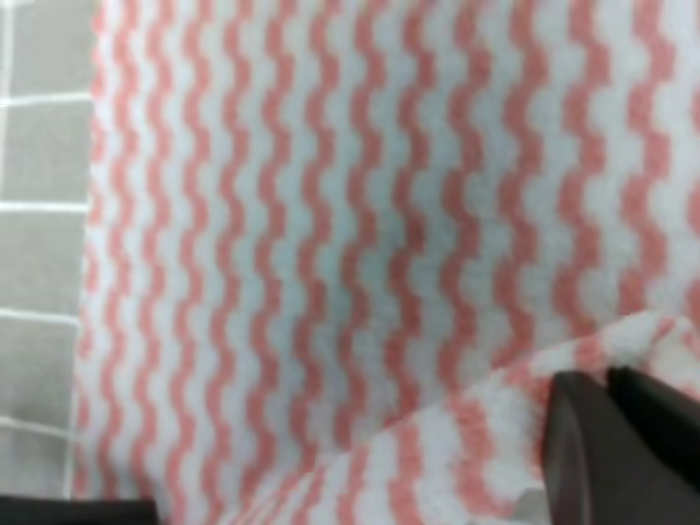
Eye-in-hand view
range to point (556,91) ... 7 inches.
sensor-to-point (394,200) distance ... 7 inches.
point (394,200) → point (566,272) length ... 2 inches.
closer: point (33,150) or point (628,73) ... Point (628,73).
3D distance between point (33,150) and point (628,73) ... 8 inches.
point (456,46) depth from viewpoint ... 7 inches.
point (566,272) camera distance ... 6 inches.
point (474,270) distance from viewpoint ... 7 inches.
